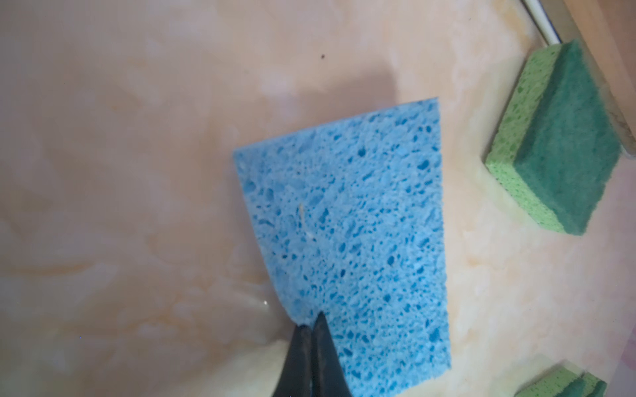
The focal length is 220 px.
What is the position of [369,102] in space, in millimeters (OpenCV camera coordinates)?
(25, -38, 94)

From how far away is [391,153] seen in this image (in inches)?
3.12

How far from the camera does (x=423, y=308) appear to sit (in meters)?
0.096

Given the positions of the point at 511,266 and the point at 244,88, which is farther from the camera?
the point at 511,266

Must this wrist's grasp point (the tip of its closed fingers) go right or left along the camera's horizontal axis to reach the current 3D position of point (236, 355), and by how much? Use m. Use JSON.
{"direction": "left", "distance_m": 0.030}

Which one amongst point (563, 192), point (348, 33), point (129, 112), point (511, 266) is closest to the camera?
point (129, 112)

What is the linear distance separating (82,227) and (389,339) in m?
0.113

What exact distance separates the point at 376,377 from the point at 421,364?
23 mm

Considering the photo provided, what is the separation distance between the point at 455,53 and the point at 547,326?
10.94 inches

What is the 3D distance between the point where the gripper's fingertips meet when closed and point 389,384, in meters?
0.044

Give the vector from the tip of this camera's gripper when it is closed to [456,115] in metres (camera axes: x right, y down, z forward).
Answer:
(0.077, -0.091, 0.022)

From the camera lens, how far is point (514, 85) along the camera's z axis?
0.133 meters

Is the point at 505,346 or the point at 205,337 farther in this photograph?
the point at 505,346

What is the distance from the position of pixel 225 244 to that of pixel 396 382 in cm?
9.5

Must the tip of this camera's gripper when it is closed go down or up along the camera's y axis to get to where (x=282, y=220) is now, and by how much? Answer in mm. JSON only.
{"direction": "up", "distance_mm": 43}

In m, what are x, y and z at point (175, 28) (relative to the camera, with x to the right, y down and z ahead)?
(-0.039, -0.045, 0.063)

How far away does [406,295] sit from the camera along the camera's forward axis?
92mm

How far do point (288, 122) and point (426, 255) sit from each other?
0.074 meters

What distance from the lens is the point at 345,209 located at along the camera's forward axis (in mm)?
79

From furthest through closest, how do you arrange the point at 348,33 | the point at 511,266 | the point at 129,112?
1. the point at 511,266
2. the point at 348,33
3. the point at 129,112

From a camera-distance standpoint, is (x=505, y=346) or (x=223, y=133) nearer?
(x=223, y=133)

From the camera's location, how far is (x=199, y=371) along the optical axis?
0.274 feet

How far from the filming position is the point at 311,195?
75mm

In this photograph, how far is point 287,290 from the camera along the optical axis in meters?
0.079

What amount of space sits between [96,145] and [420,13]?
0.129 meters

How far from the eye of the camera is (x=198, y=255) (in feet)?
0.250

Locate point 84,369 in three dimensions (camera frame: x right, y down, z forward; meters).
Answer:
(-0.070, 0.049, 0.068)
